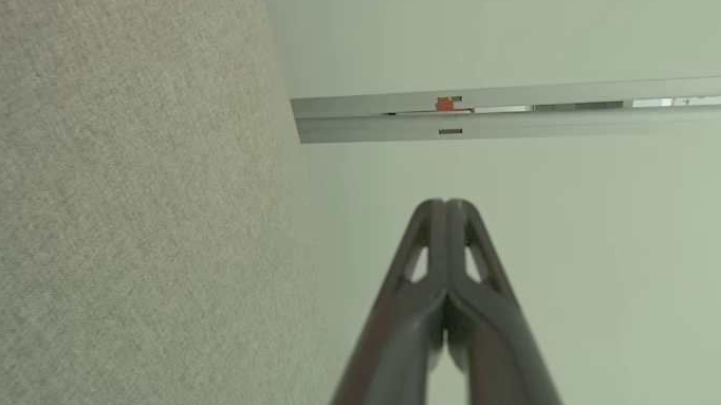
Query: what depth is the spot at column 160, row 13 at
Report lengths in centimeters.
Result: 25.3
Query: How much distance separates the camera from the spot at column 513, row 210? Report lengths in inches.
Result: 31.7
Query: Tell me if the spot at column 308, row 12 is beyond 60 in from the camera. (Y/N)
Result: N
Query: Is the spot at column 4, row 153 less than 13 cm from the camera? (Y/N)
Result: N
